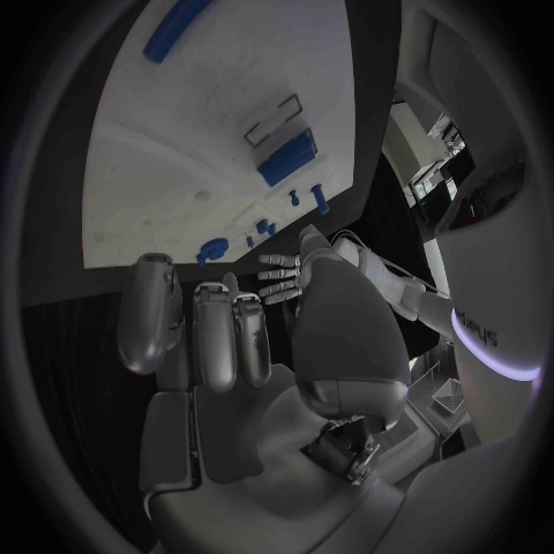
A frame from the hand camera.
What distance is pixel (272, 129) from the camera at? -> 0.122 m
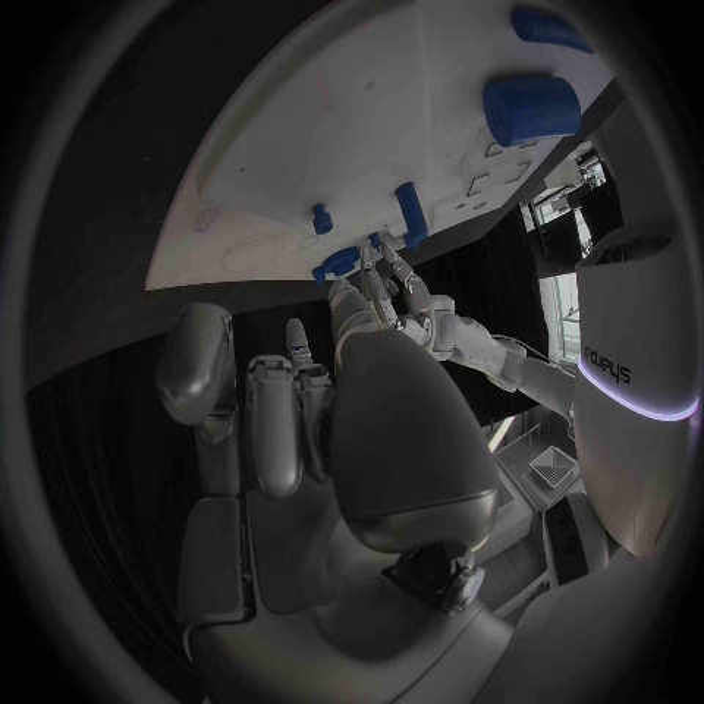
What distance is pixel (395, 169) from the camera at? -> 0.108 m
